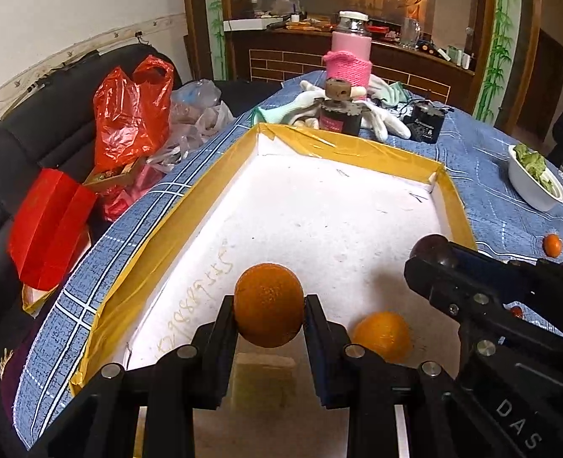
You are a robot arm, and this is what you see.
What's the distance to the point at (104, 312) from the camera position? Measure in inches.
About 4.5 inches

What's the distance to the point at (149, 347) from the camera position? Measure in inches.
About 5.5 inches

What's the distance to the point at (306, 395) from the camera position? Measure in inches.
About 5.1 inches

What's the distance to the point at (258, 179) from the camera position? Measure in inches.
About 10.6 inches

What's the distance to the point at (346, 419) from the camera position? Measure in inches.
About 4.6 inches

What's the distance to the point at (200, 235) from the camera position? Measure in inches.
About 8.3 inches

